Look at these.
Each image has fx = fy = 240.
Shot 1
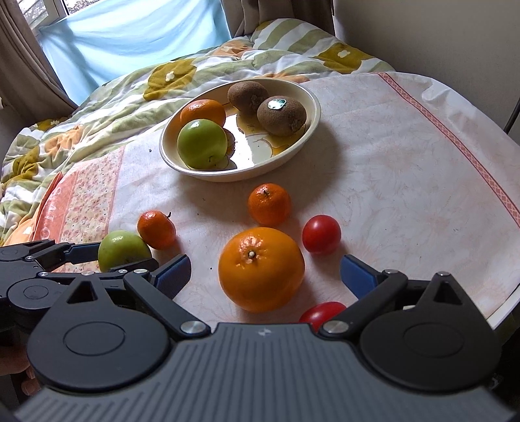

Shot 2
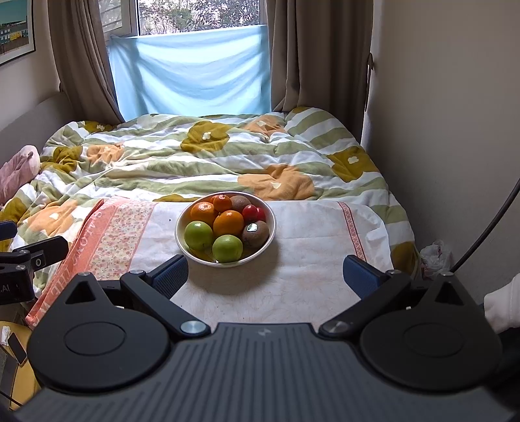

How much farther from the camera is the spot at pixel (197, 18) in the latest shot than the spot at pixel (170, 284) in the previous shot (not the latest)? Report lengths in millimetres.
1136 mm
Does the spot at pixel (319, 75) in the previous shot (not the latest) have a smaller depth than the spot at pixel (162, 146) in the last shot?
yep
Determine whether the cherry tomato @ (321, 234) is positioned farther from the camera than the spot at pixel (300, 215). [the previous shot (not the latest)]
nope
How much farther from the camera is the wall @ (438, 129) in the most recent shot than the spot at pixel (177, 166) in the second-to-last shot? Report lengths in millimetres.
508 mm
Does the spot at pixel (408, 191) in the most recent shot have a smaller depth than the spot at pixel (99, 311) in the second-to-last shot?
nope
